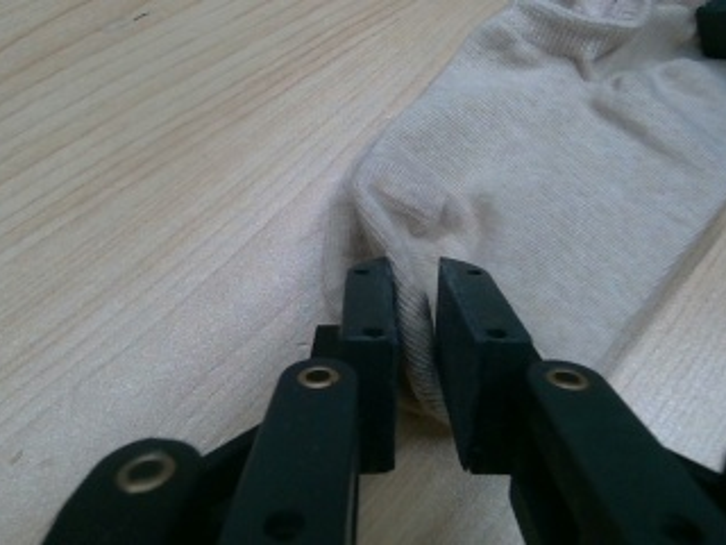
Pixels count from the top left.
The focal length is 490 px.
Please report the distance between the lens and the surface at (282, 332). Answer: 125 mm.
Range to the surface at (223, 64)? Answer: 165 mm.
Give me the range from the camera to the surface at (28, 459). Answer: 109 mm.
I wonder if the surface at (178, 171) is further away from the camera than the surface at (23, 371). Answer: Yes.
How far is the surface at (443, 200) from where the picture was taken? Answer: 125 mm.
